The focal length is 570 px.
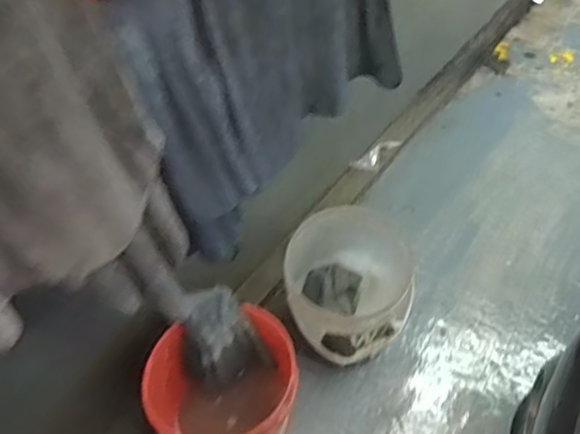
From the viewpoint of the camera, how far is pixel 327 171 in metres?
2.041

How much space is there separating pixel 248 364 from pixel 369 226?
1.610 feet

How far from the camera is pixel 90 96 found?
2.076 ft

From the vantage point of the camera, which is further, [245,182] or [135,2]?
[245,182]

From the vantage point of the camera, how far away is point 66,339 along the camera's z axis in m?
1.186

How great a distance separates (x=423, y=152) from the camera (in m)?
2.176

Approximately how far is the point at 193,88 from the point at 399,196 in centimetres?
141.8

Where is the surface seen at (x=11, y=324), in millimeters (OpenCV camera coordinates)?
(-295, 116, 700)

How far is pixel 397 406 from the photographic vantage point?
1.636m

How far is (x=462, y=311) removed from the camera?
1.794m

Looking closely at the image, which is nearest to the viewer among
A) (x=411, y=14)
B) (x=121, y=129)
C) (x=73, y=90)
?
(x=73, y=90)

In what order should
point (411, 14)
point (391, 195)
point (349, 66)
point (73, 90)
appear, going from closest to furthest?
point (73, 90), point (349, 66), point (411, 14), point (391, 195)

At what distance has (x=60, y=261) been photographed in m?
0.723

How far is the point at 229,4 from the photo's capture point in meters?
0.751

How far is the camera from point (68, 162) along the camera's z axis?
0.643 m

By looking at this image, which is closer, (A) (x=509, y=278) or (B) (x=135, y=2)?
(B) (x=135, y=2)

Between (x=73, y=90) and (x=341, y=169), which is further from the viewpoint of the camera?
(x=341, y=169)

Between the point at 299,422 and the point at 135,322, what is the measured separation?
0.578 meters

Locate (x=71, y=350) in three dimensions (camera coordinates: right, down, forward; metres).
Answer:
(-0.402, 0.254, 1.203)

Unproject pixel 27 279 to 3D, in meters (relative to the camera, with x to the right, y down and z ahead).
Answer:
(-0.290, 0.069, 0.726)

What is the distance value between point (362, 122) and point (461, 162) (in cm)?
43.7

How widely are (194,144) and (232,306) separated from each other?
651 millimetres

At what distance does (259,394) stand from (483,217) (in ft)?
3.262
